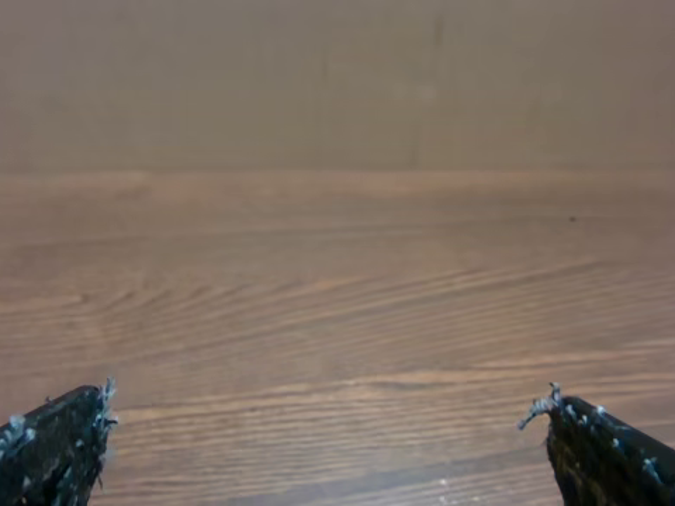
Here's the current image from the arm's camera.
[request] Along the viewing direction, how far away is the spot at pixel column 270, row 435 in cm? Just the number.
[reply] 28.1
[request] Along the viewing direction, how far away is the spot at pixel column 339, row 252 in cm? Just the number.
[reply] 45.9
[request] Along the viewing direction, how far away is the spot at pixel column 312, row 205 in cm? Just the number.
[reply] 53.9
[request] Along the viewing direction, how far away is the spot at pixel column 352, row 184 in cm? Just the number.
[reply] 59.8
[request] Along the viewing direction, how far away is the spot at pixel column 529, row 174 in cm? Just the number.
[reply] 68.6
